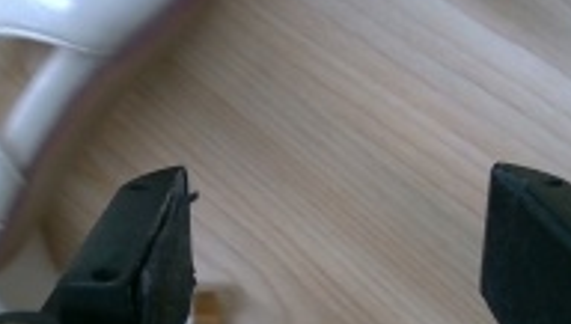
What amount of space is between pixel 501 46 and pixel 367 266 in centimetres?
7.0

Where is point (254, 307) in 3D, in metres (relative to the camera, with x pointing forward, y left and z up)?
(0.175, 0.008, -0.040)

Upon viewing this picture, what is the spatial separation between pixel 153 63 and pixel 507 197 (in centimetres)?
11.2

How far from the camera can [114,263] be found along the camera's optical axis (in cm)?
7.4

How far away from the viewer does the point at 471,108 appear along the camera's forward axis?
0.175 m

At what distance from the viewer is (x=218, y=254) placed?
17.6cm

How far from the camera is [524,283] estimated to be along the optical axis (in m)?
0.091

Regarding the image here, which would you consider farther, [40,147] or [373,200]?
[373,200]

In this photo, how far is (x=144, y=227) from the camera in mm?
83

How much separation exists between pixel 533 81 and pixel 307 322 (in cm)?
8.9

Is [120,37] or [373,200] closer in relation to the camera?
[120,37]

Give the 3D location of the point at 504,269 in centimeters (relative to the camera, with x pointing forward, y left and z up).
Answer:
(10.0, -3.4, -1.7)

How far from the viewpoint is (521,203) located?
0.092 meters

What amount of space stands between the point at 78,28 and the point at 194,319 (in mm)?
76

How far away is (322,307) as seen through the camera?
0.174m

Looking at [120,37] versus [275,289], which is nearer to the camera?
[120,37]

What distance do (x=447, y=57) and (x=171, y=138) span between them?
7.8 centimetres

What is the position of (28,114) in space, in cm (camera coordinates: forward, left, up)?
(12.2, 4.8, 0.9)

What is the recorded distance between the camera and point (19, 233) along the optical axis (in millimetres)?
136

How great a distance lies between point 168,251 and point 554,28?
0.438 ft

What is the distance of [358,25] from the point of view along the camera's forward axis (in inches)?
6.96
